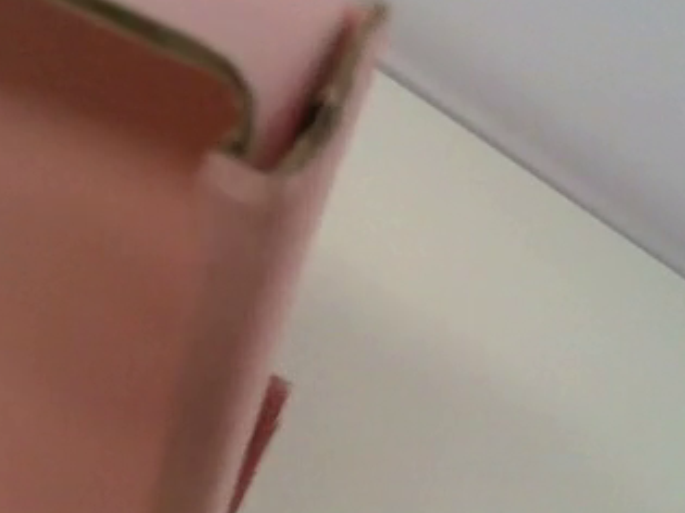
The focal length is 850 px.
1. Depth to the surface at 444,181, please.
0.469 m
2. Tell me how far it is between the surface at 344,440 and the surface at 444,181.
0.177 m
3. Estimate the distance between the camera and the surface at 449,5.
0.524 m
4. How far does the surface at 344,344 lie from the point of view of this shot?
0.373 m
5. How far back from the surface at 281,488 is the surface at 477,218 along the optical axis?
0.145 m
